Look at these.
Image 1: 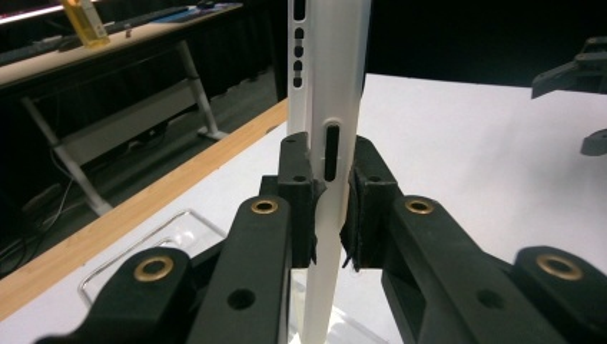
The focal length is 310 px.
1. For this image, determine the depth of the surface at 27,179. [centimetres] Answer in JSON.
{"estimate_cm": 131.8}
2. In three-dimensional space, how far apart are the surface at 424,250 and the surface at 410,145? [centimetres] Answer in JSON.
{"estimate_cm": 39.9}
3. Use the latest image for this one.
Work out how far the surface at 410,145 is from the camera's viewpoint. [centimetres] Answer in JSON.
{"estimate_cm": 43.7}
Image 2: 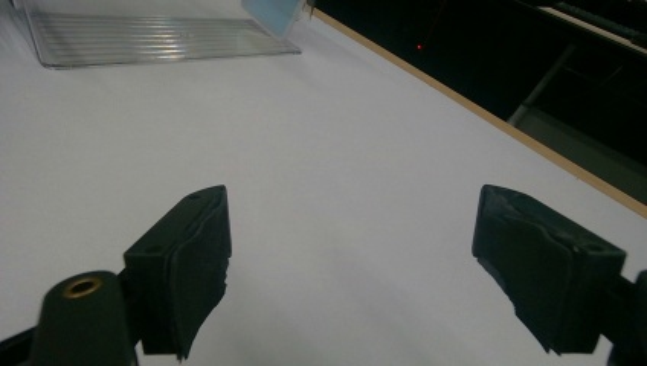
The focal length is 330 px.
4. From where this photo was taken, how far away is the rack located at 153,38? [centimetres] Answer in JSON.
{"estimate_cm": 30.9}
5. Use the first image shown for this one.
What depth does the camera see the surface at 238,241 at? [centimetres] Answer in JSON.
{"estimate_cm": 6.4}
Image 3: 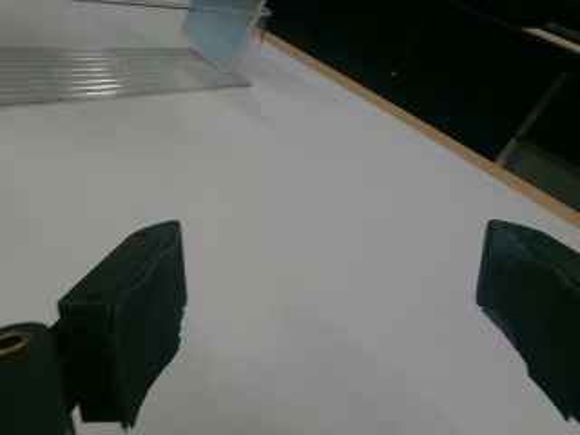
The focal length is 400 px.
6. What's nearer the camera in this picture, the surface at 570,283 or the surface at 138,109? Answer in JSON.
{"estimate": "surface at 570,283"}
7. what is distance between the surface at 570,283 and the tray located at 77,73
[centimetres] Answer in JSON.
{"estimate_cm": 36.4}
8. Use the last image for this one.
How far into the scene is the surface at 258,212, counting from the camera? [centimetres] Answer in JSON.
{"estimate_cm": 25.4}
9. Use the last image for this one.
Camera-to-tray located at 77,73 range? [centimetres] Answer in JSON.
{"estimate_cm": 32.4}
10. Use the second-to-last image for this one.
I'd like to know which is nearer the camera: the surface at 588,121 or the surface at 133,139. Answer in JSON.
{"estimate": "surface at 133,139"}
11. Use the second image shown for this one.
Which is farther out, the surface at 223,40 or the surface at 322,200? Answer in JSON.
{"estimate": "surface at 223,40"}
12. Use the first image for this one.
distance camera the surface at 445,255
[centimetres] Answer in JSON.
{"estimate_cm": 6.0}
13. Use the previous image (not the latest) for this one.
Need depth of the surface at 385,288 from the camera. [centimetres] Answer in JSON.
{"estimate_cm": 18.0}
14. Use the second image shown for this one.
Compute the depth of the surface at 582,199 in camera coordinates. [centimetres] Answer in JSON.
{"estimate_cm": 32.5}
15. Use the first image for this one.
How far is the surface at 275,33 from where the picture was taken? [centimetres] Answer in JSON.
{"estimate_cm": 140.8}
